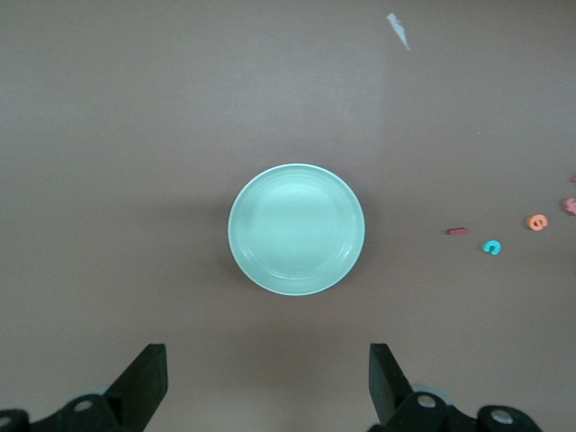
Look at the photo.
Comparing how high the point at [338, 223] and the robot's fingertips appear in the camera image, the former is higher.
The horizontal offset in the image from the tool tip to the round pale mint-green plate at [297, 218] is 0.8 inches right.
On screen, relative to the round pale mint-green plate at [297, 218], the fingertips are lower.
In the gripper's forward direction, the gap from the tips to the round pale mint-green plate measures 14.3 inches.
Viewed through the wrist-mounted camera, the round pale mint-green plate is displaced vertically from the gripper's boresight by 1.3 inches up.
